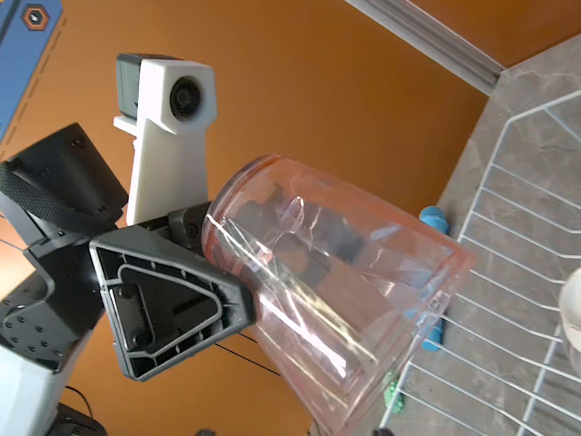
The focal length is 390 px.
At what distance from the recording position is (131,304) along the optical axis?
0.176m

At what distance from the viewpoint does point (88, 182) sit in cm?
24.8

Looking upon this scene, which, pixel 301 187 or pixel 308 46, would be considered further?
pixel 308 46

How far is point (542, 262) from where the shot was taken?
1.392 feet

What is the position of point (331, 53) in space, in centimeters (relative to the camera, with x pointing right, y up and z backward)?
(7.9, 29.6, -75.2)

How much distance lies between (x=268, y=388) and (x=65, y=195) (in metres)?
0.637

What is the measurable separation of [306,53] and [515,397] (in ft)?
2.046

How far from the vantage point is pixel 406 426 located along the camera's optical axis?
50.8cm

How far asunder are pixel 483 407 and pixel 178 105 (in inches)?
16.36

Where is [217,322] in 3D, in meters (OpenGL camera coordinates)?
(-0.029, -0.039, -0.153)

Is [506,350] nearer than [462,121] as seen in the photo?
Yes

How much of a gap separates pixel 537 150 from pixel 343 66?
38.0 cm

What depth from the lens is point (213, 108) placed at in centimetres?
21.2

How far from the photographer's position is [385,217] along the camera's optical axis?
5.29 inches

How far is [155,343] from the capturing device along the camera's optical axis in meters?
0.178

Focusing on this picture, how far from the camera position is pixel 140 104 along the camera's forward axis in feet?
0.654

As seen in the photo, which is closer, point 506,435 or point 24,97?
point 506,435

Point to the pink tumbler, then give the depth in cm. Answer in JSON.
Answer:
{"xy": [332, 276], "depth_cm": 12.9}
